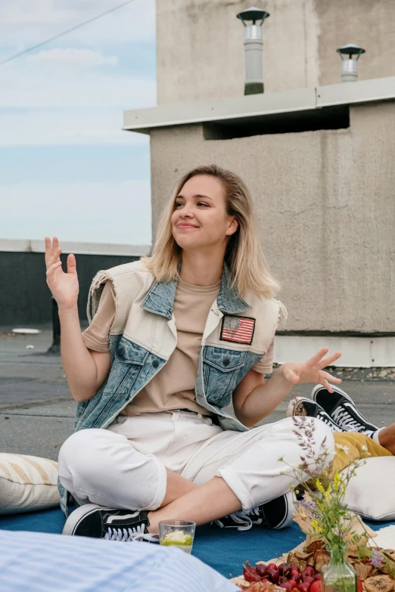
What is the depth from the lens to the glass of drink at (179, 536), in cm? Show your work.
Edge pixels: (158, 536), (194, 536)
Actual size across the line of sight ≈ 11.2 cm
Apparent size = 194 − 158 = 36 px
Focal length ≈ 800 px
Depth = focal length × actual size ÷ apparent size = 800 × 11.2 ÷ 36 = 248.9 cm
